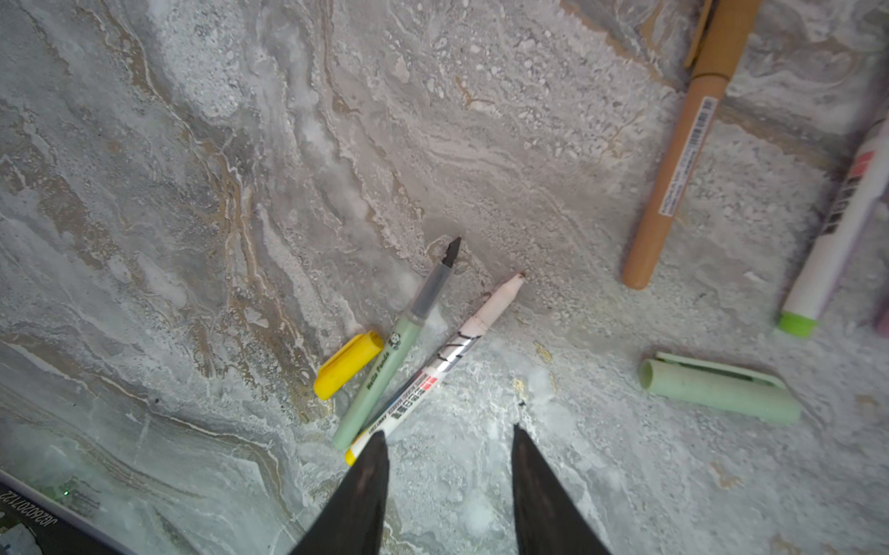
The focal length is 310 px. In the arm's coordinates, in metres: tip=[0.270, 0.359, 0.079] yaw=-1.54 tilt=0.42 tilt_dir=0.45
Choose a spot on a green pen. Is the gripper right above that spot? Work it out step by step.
Green pen: at (380, 379)
Spot straight below the gripper: (466, 365)
Gap right in the picture: about -0.042 m
Gap up in the picture: about -0.006 m
Picture right, in the arm's axes = (cos(yaw), sin(yaw)) = (cos(-1.54), sin(-1.54)) = (0.031, -1.000)
Picture up, in the arm's axes = (-sin(yaw), cos(yaw)) = (1.000, 0.031)
Move = gap right * picture right + gap up * picture up = -0.042 * (0.031, -1.000) + (-0.006) * (1.000, 0.031) = (-0.007, 0.042) m
Goal = tip + move = (0.270, 0.359) + (-0.007, 0.042) = (0.263, 0.401) m
Length of the move = sqrt((-0.007)^2 + 0.042^2) = 0.043 m
Lined up (within 0.02 m)? 0.043 >= 0.02, so no
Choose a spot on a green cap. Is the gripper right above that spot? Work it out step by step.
Green cap: at (716, 386)
Spot straight below the gripper: (466, 365)
Gap right in the picture: about 0.106 m
Gap up in the picture: about 0.001 m
Picture right, in the arm's axes = (cos(yaw), sin(yaw)) = (cos(-1.54), sin(-1.54)) = (0.031, -1.000)
Picture up, in the arm's axes = (-sin(yaw), cos(yaw)) = (1.000, 0.031)
Move = gap right * picture right + gap up * picture up = 0.106 * (0.031, -1.000) + 0.001 * (1.000, 0.031) = (0.004, -0.106) m
Goal = tip + move = (0.270, 0.359) + (0.004, -0.106) = (0.274, 0.253) m
Length of the move = sqrt(0.004^2 + (-0.106)^2) = 0.106 m
Lined up (within 0.02 m)? 0.106 >= 0.02, so no
